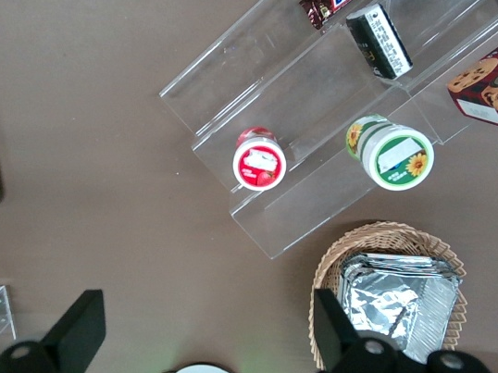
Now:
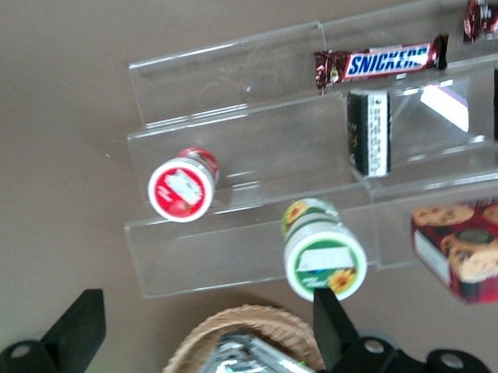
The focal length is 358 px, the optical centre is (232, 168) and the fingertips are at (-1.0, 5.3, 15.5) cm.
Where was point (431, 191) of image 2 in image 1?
[455, 60]
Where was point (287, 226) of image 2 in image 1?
[353, 148]
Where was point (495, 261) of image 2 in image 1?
out of view
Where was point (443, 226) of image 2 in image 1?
[478, 82]
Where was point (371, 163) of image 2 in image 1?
[394, 65]
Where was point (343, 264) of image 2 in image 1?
[413, 151]
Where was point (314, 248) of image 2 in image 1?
[385, 151]
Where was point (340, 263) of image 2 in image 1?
[410, 151]
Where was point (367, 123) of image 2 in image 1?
[375, 36]
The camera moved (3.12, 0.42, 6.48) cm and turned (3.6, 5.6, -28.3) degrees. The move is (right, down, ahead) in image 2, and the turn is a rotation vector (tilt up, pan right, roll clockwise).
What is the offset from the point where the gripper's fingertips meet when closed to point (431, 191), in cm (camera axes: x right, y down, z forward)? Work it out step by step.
Same point in image 1: (455, 60)
Lens distortion: small
Corrected for the turn = (455, 60) rotated by (-3.6, -5.6, 28.3) degrees = (426, 191)
Disparity in x = 426 - 431 = -5 px, too small to triangulate
Depth ≈ 31.3 cm
Right of the camera ≈ 17.6 cm
Down from the camera ≈ 2.0 cm
From the fingertips = (right, down, depth) - fingertips = (17.6, 2.0, 31.3) - (-1.0, 5.3, 15.5) = (18.6, -3.3, 15.8) cm
Between the fingers? no
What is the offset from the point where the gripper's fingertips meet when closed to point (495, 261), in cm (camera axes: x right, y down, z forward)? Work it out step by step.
Same point in image 1: out of view, so can't triangulate
Depth ≈ 23.4 cm
Right of the camera ≈ 17.4 cm
Down from the camera ≈ 6.1 cm
From the fingertips = (right, down, depth) - fingertips = (17.4, 6.1, 23.4) - (-1.0, 5.3, 15.5) = (18.4, 0.8, 7.9) cm
Between the fingers? no
